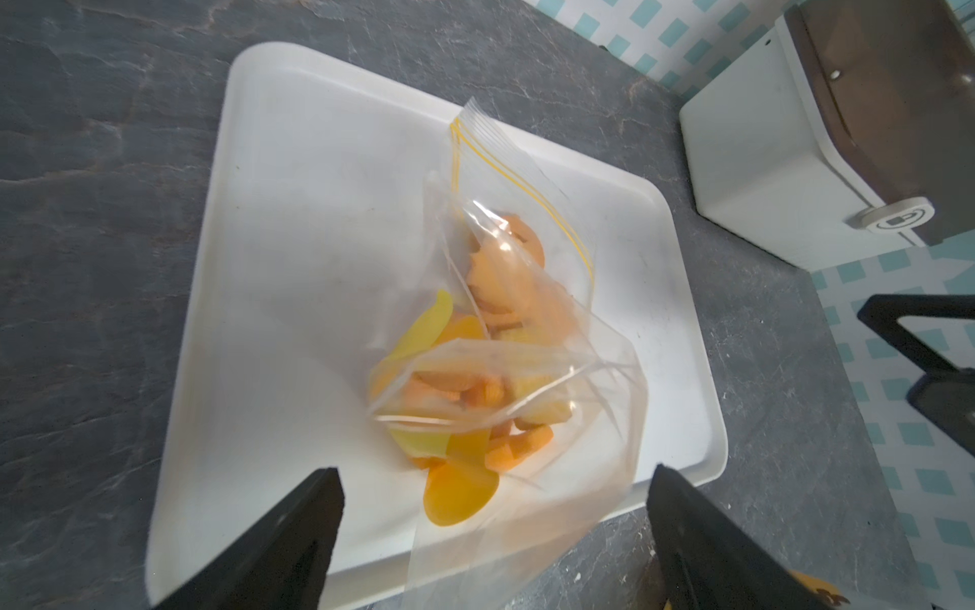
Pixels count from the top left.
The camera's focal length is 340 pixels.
1. Turned upside down by a half turn, would the image show the tray at (330, 138) in its left half?
No.
2. If the tray at (330, 138) must leave the photo by the nearest side, which way does it travel, right or left?
Left.
